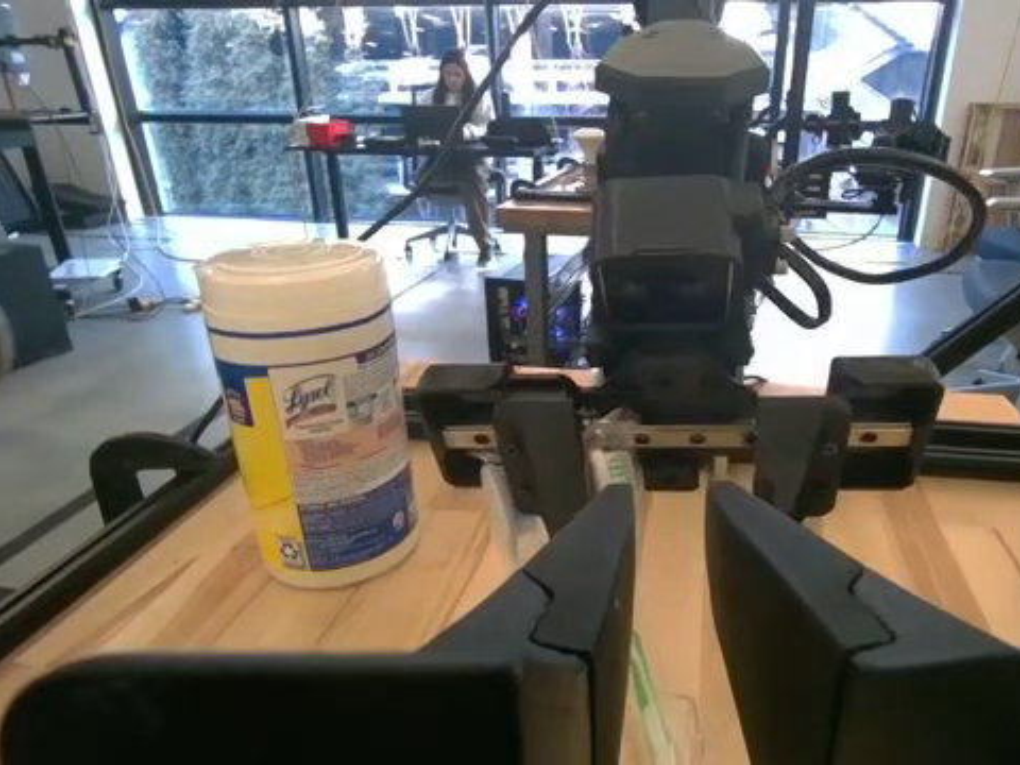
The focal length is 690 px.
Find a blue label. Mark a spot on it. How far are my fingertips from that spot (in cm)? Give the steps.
Where the fingertips would meet: at (675, 509), depth ≈ 11.0 cm
Blue label: at (355, 528), depth ≈ 44.9 cm
Ahead = object depth − fingertip depth = 44.9 − 11.0 = 33.9 cm
Right of the fingertips ≈ -17.7 cm
Down from the fingertips ≈ 7.2 cm
Distance = √(ahead² + right² + down²) = √(33.9² + (-17.7)² + 7.2²) = 38.9 cm
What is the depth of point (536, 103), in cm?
434.8
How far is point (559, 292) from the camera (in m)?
2.327
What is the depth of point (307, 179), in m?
4.733
